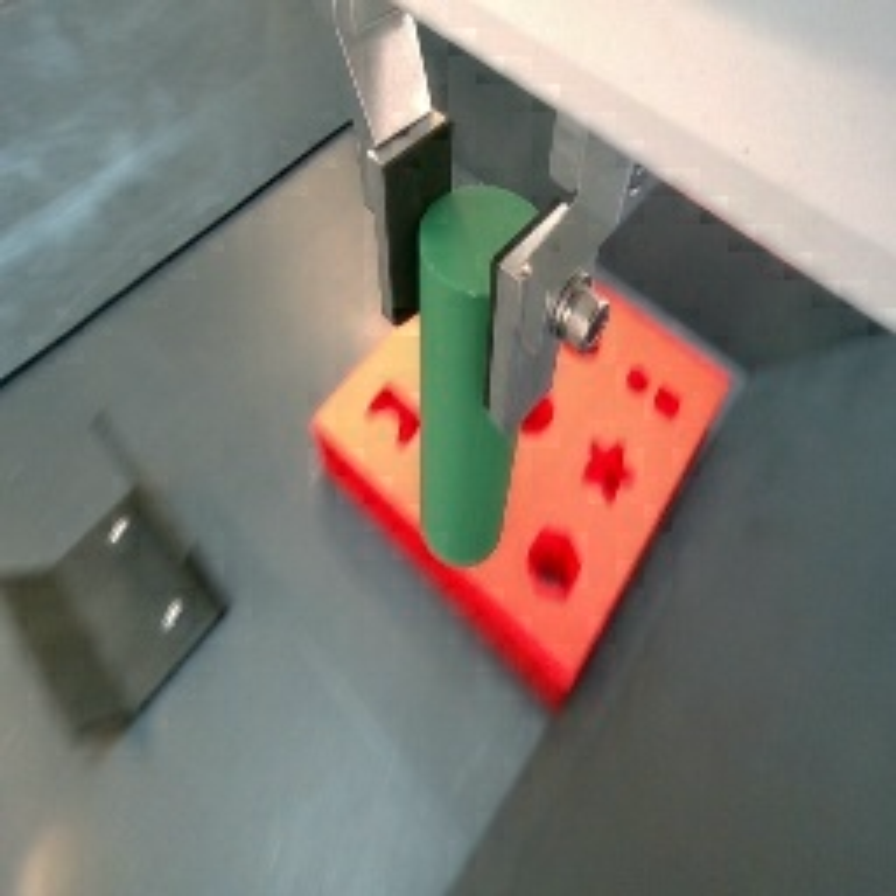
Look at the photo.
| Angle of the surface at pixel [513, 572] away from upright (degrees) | 90 deg |
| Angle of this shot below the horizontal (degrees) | 56 deg |
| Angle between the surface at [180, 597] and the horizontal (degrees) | 1 deg |
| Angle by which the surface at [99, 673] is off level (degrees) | 49 deg |
